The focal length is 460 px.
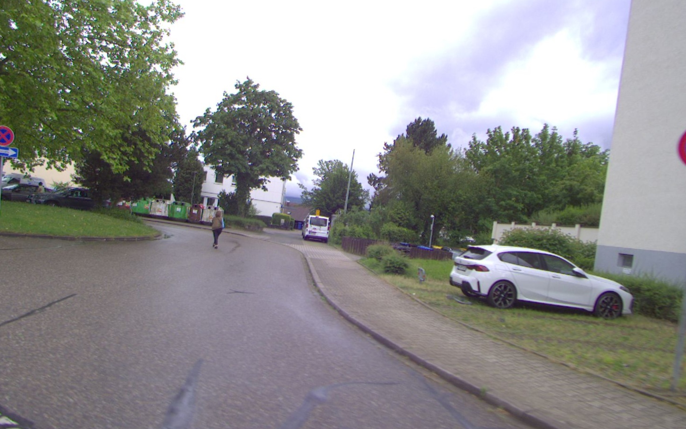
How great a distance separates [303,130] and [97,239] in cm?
2833

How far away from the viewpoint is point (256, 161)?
3996cm

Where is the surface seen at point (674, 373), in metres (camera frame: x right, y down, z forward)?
(4.56, 2.11, 6.64)

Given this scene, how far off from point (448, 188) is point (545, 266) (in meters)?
28.9

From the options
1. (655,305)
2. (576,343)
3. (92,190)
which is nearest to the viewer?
(576,343)

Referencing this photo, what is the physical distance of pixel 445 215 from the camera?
4026 cm

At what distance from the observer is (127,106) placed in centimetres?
2012

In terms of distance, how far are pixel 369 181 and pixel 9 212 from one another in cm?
4896

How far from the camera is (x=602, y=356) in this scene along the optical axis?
7260 millimetres

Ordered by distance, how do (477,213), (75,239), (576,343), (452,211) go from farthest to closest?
1. (477,213)
2. (452,211)
3. (75,239)
4. (576,343)

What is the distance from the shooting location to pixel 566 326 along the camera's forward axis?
961cm

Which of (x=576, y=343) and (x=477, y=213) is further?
(x=477, y=213)

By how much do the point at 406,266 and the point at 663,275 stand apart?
7.22m

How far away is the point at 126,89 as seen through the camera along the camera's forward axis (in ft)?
65.8

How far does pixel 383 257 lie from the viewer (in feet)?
57.3

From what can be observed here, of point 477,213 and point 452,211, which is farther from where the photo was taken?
point 477,213

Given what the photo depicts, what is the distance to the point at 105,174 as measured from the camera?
2295 centimetres

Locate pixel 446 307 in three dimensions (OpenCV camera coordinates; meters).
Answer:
(2.33, 2.03, 10.61)

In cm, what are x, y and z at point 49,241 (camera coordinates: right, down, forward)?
(-920, 81, 1401)

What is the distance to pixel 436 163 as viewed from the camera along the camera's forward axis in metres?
38.3

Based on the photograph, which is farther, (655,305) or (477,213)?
(477,213)

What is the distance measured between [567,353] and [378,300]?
428 centimetres

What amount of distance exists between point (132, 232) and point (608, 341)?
17121 mm
